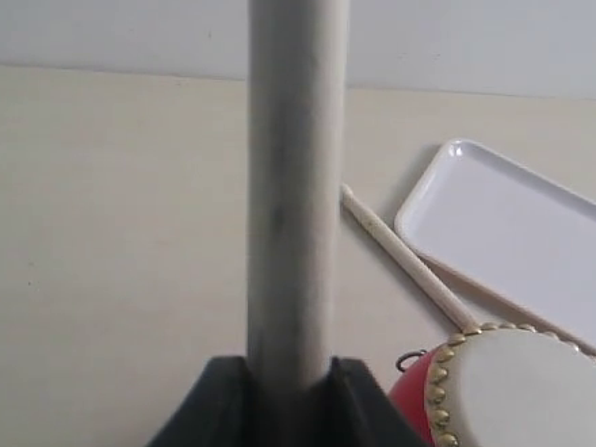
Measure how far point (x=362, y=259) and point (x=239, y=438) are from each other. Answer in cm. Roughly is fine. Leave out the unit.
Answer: 42
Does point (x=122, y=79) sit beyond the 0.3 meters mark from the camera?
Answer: yes
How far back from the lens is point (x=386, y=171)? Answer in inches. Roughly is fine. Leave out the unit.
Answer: 24
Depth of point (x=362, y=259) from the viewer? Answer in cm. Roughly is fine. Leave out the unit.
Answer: 52
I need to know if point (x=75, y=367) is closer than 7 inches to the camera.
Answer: no
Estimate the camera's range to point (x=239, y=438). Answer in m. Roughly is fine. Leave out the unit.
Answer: 0.10
